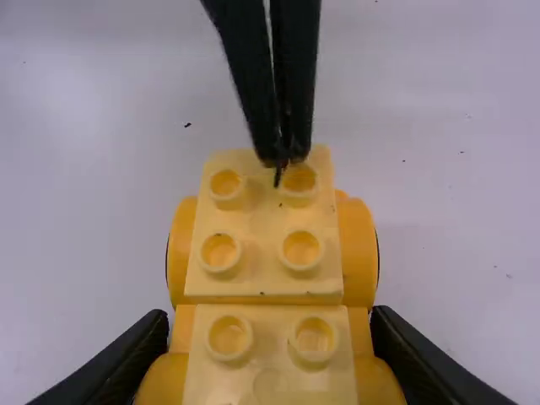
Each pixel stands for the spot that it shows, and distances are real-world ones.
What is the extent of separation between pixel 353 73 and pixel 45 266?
0.175 m

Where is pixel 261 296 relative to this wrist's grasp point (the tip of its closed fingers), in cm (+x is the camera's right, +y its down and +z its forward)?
(-0.3, -1.7, -3.0)

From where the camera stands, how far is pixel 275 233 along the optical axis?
7.1 centimetres

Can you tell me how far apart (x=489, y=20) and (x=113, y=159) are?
0.835 feet

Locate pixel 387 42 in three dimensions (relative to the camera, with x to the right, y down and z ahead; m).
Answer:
(0.073, -0.103, 0.207)

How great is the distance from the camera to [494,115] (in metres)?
0.165

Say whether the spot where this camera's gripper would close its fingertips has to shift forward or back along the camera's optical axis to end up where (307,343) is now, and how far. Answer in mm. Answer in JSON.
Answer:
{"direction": "back", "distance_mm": 31}

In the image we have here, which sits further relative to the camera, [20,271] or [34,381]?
[20,271]

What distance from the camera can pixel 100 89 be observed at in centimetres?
18.1

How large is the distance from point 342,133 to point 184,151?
0.075 m

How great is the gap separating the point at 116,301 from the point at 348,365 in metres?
0.083

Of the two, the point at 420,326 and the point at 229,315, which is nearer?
the point at 229,315

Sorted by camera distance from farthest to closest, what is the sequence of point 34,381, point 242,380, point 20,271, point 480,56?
1. point 480,56
2. point 20,271
3. point 34,381
4. point 242,380

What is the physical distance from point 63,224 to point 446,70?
0.210m

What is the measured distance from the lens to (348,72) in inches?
7.37

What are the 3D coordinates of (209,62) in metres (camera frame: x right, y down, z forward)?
(-0.036, -0.086, 0.195)

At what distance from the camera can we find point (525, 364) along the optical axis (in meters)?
0.098

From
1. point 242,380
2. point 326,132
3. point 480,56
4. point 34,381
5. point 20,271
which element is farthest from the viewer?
point 480,56

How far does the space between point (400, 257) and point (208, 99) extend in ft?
0.403

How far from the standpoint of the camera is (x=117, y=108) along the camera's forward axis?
171 mm

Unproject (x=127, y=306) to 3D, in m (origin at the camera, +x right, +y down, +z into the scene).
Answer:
(-0.048, 0.033, 0.110)

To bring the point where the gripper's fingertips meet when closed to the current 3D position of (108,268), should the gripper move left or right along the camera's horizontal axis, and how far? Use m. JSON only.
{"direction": "left", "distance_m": 0.059}

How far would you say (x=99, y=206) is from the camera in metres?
0.134

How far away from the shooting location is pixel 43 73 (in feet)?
0.627

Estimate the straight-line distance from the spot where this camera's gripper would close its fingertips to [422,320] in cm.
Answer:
4.9

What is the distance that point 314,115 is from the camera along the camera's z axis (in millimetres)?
166

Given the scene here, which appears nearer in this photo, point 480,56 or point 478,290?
point 478,290
